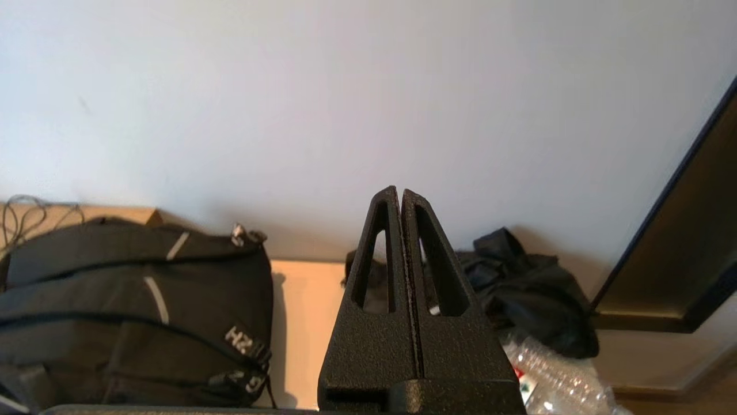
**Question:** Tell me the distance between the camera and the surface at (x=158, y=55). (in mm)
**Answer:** 596 mm.

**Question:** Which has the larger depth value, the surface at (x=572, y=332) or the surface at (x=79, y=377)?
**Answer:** The surface at (x=572, y=332).

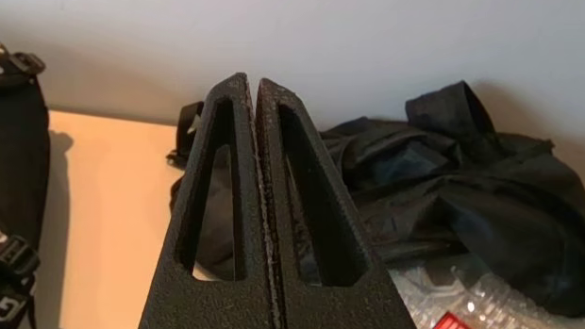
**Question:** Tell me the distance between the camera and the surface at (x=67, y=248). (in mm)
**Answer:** 685 mm.

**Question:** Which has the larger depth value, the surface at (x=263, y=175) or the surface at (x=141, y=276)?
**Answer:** The surface at (x=141, y=276).

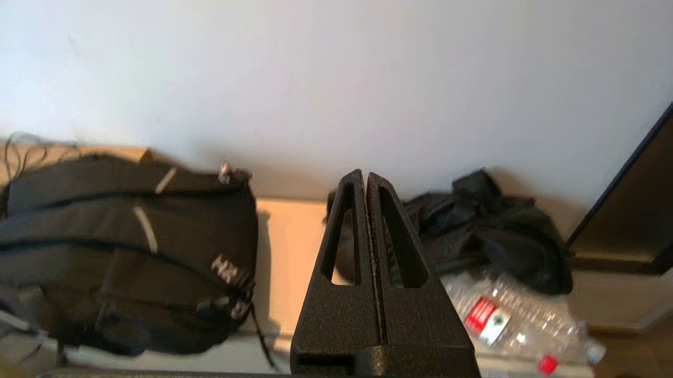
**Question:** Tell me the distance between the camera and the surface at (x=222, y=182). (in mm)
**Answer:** 671 mm.

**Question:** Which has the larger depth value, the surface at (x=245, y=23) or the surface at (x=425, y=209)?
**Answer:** The surface at (x=425, y=209).

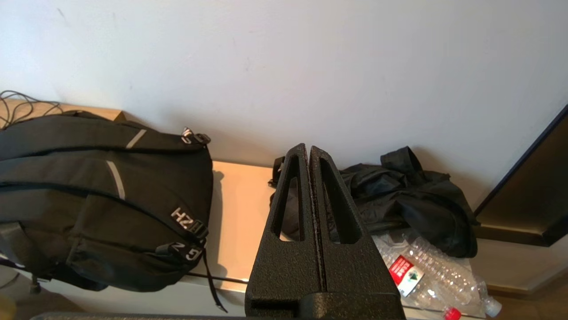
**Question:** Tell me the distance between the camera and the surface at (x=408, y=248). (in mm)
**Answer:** 648 mm.

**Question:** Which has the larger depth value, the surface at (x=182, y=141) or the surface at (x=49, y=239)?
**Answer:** The surface at (x=182, y=141).

